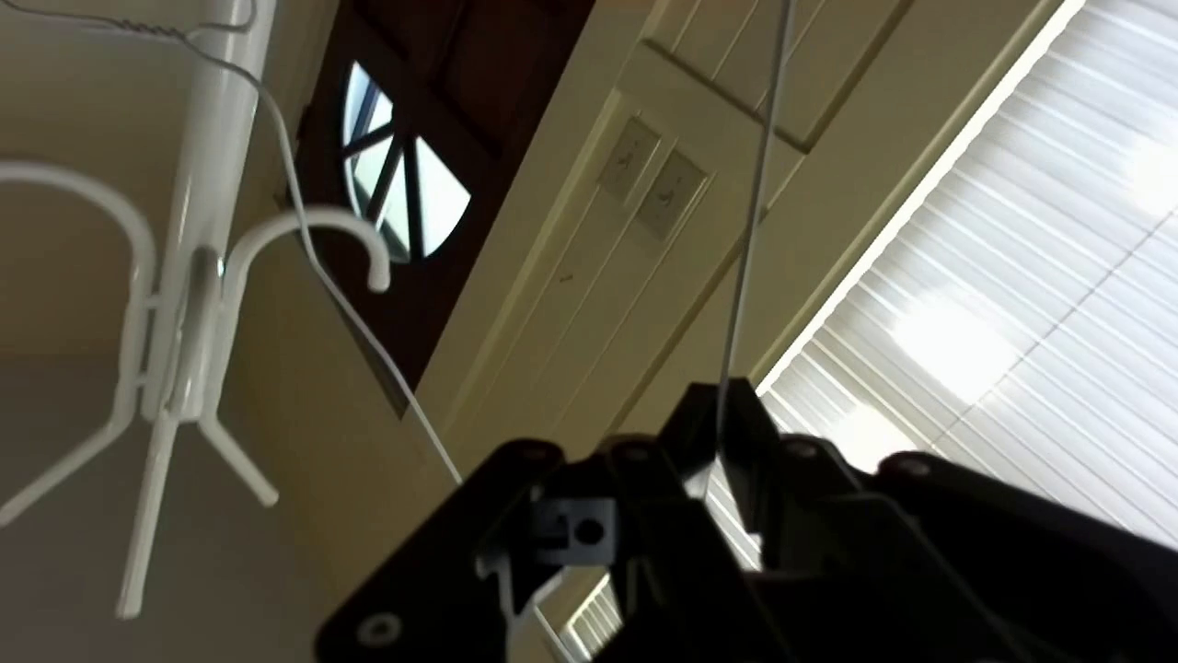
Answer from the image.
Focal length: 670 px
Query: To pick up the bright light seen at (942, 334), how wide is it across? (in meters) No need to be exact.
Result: 0.07 meters
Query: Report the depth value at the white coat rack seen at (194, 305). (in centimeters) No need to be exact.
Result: 50 centimeters
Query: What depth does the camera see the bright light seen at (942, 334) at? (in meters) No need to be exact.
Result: 0.71 meters
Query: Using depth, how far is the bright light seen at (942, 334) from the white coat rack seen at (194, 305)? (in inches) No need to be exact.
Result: 27 inches
